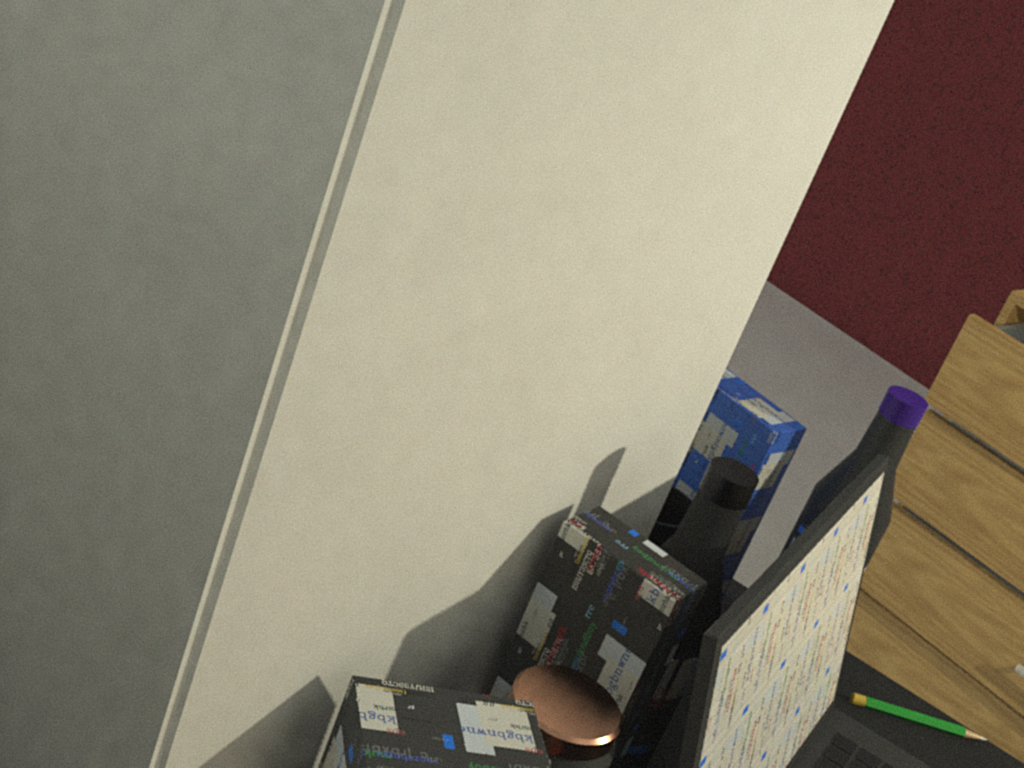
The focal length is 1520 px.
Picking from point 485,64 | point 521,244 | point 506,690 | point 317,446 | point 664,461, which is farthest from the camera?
point 664,461

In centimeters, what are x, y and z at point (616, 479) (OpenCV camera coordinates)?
(6.3, 5.8, 91.9)

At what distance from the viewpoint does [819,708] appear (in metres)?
1.059

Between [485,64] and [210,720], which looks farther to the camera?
[210,720]

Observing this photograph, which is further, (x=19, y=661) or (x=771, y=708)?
(x=771, y=708)

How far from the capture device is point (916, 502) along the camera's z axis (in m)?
2.025

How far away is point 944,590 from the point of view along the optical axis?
6.639ft

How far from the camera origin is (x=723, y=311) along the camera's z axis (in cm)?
91.4

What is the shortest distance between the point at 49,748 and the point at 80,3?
0.328 meters

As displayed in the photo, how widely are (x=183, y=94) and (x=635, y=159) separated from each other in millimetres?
231

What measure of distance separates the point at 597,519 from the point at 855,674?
0.410m

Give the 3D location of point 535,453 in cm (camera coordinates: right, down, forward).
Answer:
(1.2, 3.6, 79.5)

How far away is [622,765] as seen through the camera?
3.075 feet

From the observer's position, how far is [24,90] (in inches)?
23.82

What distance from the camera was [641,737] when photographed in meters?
0.928

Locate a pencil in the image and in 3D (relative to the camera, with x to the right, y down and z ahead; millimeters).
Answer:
(912, 716), at (300, 249, 1142)

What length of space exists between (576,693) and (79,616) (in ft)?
0.896

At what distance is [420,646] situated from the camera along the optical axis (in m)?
0.808
